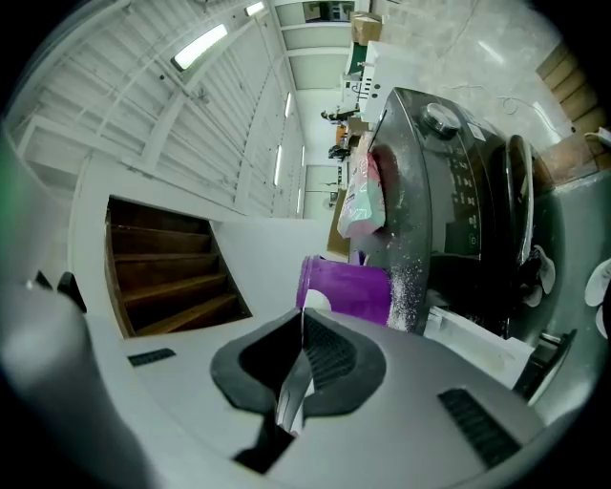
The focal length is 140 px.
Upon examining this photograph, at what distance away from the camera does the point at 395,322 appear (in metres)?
0.191

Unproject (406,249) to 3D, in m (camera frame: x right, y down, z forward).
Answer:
(0.156, 0.016, 0.195)

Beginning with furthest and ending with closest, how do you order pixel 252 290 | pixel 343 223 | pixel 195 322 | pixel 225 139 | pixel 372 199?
pixel 225 139, pixel 252 290, pixel 195 322, pixel 343 223, pixel 372 199

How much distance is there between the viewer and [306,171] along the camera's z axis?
5.213 m

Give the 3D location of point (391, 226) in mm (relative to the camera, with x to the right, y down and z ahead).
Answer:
(168, -24, 253)

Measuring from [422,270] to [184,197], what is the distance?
5.907ft

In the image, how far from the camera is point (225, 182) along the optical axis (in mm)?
2144

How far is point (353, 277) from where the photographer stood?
252 mm

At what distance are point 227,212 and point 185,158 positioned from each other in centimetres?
92.1

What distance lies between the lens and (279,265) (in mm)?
1678

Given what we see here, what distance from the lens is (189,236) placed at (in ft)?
4.394

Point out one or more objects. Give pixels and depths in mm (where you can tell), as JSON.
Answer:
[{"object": "purple bowl", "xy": [349, 287], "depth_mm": 241}, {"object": "thin handle", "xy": [292, 390]}]

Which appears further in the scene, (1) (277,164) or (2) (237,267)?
(1) (277,164)

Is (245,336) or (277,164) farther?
(277,164)

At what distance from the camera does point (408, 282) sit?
179 millimetres

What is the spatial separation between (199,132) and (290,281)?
227.3 centimetres

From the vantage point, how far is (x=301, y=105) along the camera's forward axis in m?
4.190

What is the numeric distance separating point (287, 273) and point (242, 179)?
2050 mm
